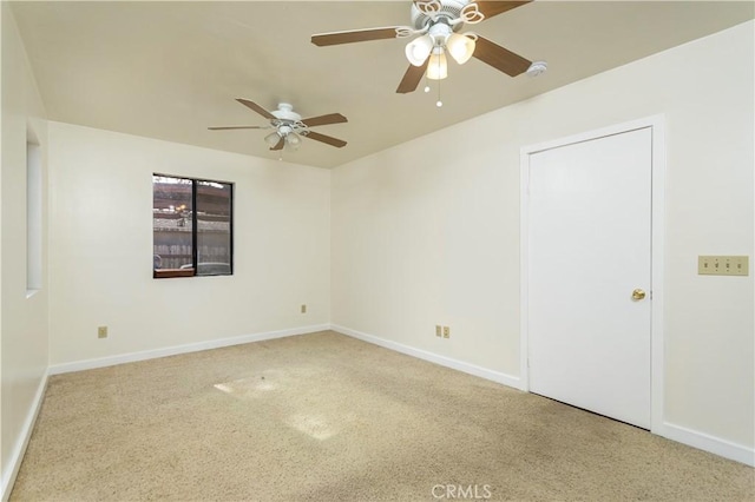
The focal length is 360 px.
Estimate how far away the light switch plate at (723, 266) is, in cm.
217.4
